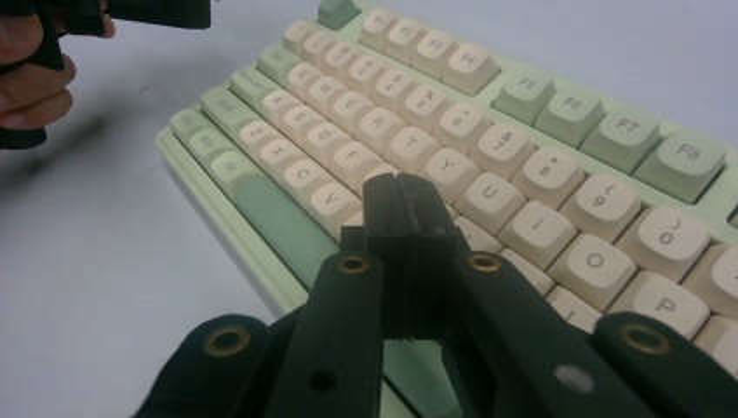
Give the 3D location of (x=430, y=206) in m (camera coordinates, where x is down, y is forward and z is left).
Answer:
(-0.001, 0.094, -0.015)

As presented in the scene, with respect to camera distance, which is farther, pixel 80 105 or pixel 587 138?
pixel 80 105

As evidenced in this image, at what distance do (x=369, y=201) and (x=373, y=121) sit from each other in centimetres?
7.1

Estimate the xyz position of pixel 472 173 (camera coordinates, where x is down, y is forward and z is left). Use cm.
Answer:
(-1.3, 13.4, -3.7)

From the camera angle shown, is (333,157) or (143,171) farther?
(143,171)

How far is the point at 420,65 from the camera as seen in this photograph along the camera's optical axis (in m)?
0.173

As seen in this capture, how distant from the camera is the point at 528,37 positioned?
22.0 centimetres

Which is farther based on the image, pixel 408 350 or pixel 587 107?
pixel 587 107

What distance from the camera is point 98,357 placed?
15.8 cm

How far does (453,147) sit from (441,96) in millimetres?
23

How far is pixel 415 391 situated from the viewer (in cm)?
10.3

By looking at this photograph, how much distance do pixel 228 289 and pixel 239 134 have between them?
0.233 feet

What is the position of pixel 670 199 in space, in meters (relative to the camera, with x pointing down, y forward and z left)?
(-0.003, 0.117, -0.094)

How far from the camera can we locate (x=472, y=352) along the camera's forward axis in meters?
0.071

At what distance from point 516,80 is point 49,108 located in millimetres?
235

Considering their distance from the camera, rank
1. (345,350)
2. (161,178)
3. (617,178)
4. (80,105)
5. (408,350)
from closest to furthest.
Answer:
1. (345,350)
2. (408,350)
3. (617,178)
4. (161,178)
5. (80,105)

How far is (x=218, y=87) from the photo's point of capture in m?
0.197

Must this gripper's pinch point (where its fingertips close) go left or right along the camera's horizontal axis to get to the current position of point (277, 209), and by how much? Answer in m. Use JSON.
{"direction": "left", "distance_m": 0.044}

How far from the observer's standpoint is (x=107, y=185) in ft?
0.709

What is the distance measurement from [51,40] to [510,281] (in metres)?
0.209

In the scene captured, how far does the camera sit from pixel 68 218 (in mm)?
207

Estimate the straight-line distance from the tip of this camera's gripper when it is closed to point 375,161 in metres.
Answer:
0.044

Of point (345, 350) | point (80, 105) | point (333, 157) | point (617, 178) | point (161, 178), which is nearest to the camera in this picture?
point (345, 350)

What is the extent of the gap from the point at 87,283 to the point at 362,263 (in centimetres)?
17.2

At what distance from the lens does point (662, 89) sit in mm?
180

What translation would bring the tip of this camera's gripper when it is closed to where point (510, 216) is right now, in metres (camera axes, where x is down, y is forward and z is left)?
(-0.004, 0.011, -0.038)

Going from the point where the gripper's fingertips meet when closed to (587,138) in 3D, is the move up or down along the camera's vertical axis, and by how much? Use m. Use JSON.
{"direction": "up", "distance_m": 0.031}
